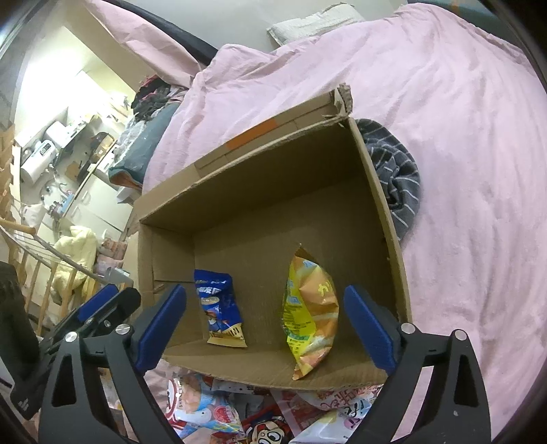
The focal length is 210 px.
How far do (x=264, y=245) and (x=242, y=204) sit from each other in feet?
0.186

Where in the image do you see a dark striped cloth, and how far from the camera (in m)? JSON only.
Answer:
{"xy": [396, 178], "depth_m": 0.196}

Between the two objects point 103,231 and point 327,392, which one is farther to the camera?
point 103,231

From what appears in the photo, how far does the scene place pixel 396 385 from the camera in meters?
0.040

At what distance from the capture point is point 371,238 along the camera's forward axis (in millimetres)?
195

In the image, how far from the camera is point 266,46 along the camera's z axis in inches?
40.07

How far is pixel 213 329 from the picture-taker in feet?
0.770

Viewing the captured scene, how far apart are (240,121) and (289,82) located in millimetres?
252

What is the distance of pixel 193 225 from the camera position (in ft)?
0.971

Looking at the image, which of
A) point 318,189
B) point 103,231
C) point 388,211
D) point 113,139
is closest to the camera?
point 388,211

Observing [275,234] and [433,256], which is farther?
[275,234]

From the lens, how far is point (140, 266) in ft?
0.782

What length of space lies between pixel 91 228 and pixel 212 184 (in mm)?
2467

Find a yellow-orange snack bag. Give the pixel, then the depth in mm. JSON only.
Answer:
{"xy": [311, 310], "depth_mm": 143}

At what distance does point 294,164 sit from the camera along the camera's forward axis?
18.4 centimetres

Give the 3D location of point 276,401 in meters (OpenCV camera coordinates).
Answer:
(0.011, 0.174, 0.157)

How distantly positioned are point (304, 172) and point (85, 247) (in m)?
2.289

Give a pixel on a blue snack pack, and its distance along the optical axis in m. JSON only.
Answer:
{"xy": [221, 307], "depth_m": 0.229}

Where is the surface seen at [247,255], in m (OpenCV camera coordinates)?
(-0.024, 0.037, 0.273)

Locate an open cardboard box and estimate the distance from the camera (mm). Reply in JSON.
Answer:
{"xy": [259, 170], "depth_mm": 189}

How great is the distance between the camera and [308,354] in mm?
132
